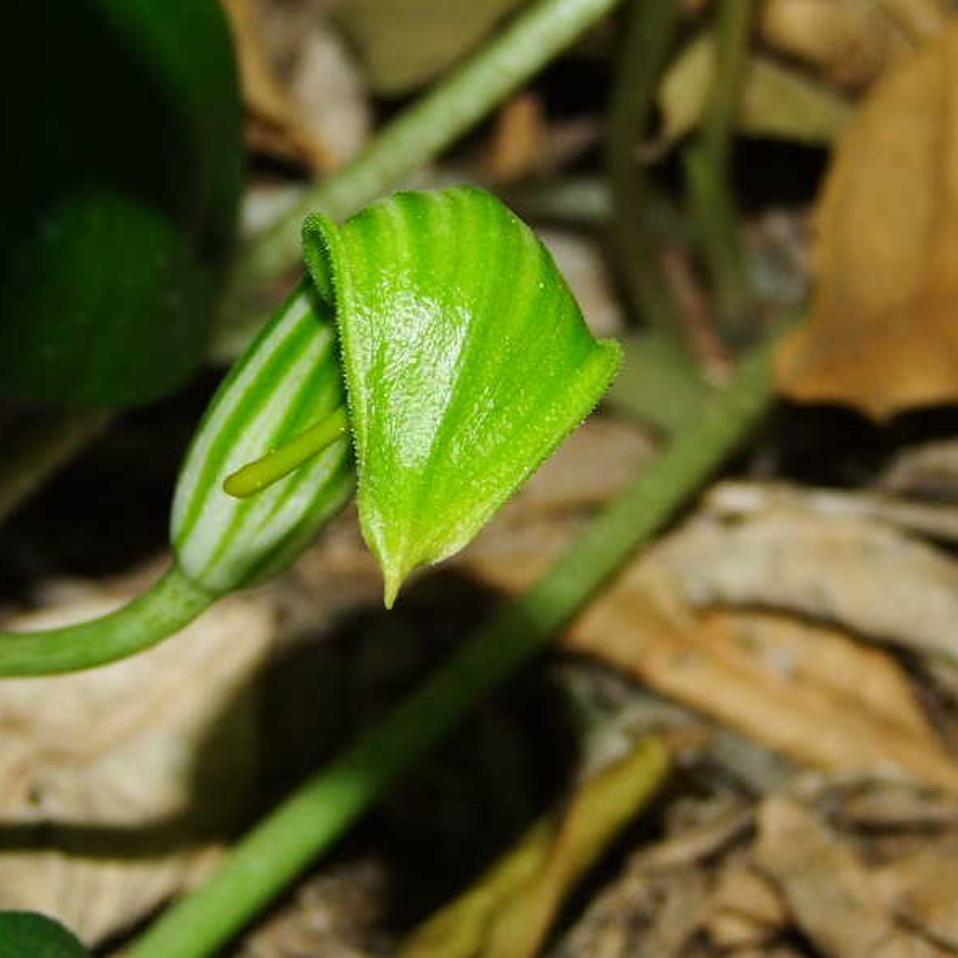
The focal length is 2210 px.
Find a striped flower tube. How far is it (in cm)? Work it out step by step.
Position in the image: (250, 435)
Edge pixels: (218, 594), (312, 289)
Apparent span = sqrt((312 - 218)^2 + (594 - 289)^2) = 319 px
Physical span ≈ 1.9 cm
Distance from the camera = focal length * physical span / apparent span = 2210 * 1.9 / 319 = 13.2 cm
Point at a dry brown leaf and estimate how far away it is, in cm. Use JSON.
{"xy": [769, 680], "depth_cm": 18.1}
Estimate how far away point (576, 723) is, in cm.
17.9
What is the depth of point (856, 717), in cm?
17.9
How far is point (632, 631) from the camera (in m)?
0.183
